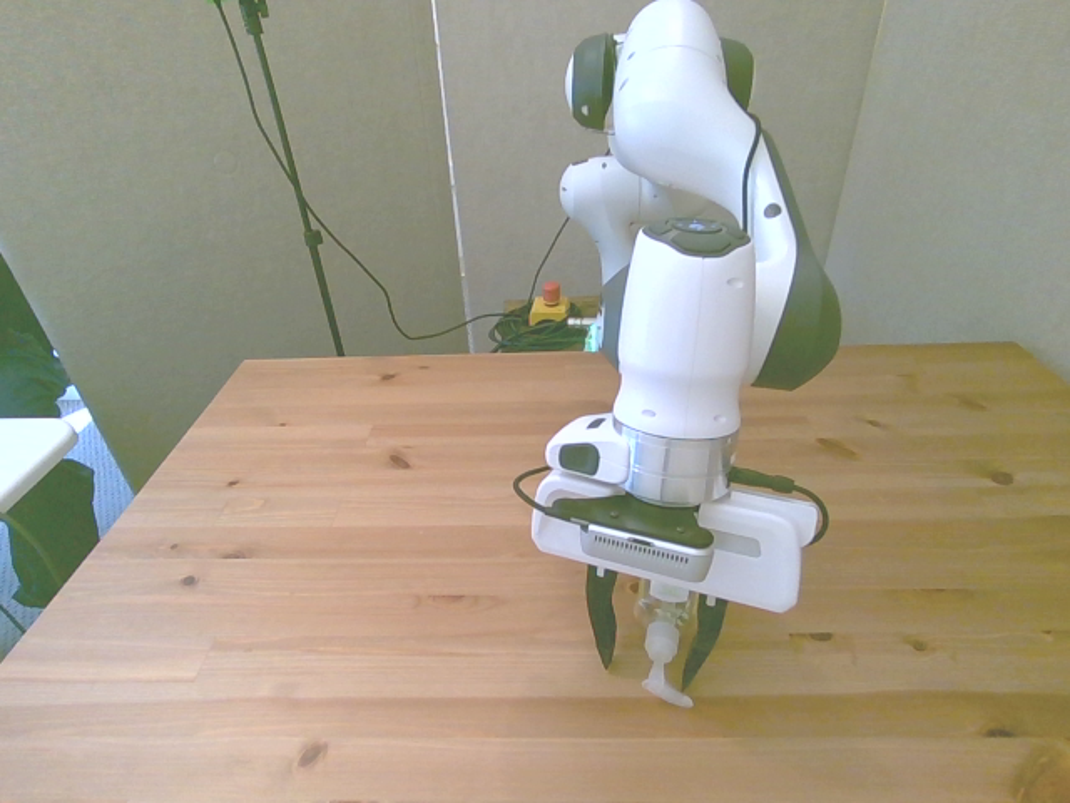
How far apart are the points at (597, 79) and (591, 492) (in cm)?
47.6
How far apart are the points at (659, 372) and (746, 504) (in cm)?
11.3
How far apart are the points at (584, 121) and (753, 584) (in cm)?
56.2
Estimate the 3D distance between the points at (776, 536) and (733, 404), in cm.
9.3
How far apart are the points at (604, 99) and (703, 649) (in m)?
0.58
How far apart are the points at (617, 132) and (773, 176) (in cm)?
14.9
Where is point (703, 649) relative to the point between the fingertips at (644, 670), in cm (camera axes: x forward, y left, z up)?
-4.0, -3.7, 3.1
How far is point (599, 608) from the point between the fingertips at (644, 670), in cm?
6.7
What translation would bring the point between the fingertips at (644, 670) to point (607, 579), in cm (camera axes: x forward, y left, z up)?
-2.3, 3.2, 7.9
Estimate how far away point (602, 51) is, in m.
0.71
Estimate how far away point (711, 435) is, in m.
0.42
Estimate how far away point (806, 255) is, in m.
0.51
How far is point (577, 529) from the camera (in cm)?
49.8
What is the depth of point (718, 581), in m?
0.46
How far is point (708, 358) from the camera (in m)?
0.40
